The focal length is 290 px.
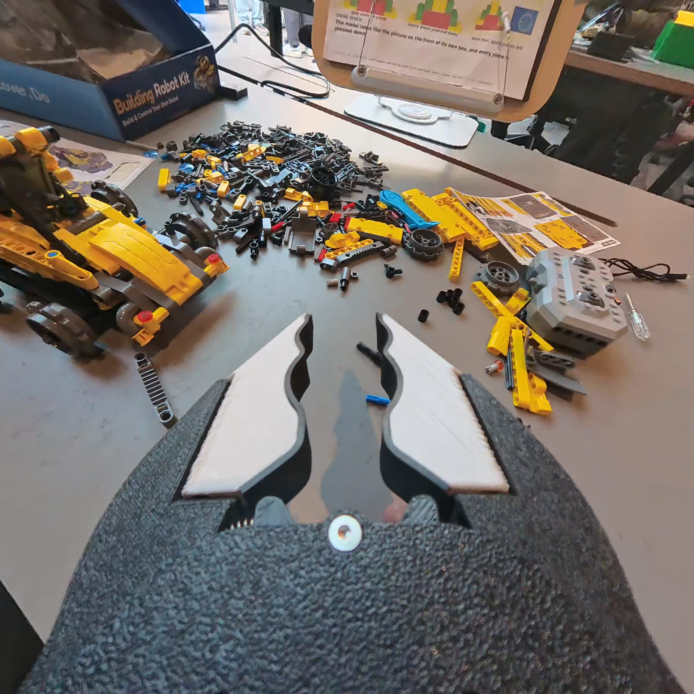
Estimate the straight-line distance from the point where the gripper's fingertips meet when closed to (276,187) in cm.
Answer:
25.4

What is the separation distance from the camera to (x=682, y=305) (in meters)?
0.298

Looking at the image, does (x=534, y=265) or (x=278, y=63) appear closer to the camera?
(x=534, y=265)

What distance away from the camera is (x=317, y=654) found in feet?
0.128

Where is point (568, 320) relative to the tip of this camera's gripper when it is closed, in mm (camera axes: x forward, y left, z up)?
(66, -166, 6)

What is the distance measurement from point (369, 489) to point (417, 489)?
0.347 ft

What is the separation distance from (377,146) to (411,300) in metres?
0.324

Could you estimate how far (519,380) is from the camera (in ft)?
0.689

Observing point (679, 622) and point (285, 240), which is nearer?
point (679, 622)

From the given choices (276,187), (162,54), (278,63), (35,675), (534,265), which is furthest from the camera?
(278,63)

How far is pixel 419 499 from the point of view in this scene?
0.060m

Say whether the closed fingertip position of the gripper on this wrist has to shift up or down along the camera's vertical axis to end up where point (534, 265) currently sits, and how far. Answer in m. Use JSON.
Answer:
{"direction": "up", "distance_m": 0.062}

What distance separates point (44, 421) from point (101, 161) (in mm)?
315

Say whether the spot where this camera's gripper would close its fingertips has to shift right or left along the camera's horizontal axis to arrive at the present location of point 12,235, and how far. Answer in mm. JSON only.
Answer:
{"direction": "left", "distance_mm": 199}

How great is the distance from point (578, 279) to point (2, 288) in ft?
1.458

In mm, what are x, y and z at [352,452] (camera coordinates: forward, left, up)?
(174, -4, -63)

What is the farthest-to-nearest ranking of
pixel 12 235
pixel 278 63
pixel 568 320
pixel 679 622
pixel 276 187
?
pixel 278 63 → pixel 276 187 → pixel 568 320 → pixel 12 235 → pixel 679 622

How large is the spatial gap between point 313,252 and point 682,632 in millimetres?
330

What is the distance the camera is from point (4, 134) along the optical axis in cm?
30.8

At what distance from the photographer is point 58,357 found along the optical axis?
0.615 feet

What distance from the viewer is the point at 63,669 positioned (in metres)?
0.040

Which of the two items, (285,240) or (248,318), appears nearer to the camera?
(248,318)

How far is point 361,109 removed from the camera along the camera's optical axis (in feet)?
1.707

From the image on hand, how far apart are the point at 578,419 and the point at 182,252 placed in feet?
0.989

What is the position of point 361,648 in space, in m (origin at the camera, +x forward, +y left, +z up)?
(0.040, -0.002, -0.041)

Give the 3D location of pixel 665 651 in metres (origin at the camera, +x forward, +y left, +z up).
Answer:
(0.137, -0.150, -0.143)

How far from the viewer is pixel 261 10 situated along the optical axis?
382.9cm
